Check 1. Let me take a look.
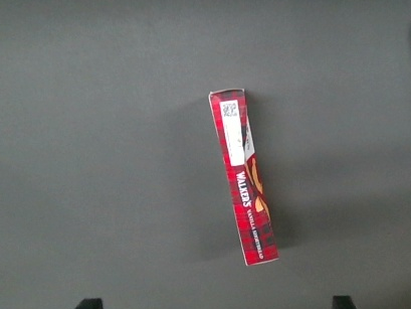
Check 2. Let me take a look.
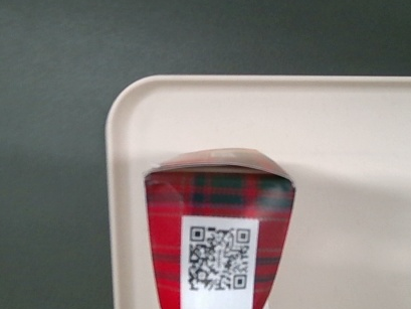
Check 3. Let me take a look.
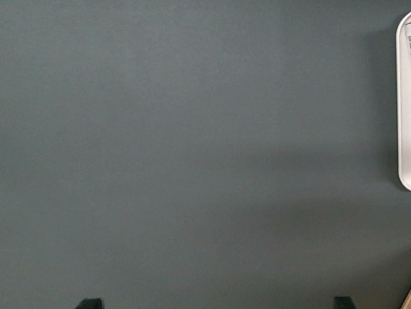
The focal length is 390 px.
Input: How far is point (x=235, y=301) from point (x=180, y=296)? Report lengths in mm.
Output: 91 mm.
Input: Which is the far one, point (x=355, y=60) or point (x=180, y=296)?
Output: Point (x=180, y=296).
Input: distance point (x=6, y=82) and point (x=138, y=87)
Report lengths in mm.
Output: 183 mm.
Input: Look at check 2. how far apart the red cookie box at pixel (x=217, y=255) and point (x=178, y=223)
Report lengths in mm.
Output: 12 mm.
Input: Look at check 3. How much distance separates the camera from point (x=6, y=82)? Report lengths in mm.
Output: 577 mm.
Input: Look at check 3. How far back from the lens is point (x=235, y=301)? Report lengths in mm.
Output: 629 mm.
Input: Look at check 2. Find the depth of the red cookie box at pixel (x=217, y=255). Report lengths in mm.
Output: 94 mm.
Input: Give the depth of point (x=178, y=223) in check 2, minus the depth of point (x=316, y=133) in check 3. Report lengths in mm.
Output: -470 mm.
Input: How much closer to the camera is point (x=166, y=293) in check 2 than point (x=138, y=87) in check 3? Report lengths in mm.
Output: 468 mm.
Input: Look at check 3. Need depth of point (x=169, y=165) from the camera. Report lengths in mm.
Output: 588 mm.
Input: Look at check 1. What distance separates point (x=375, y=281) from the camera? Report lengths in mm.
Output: 560 mm.
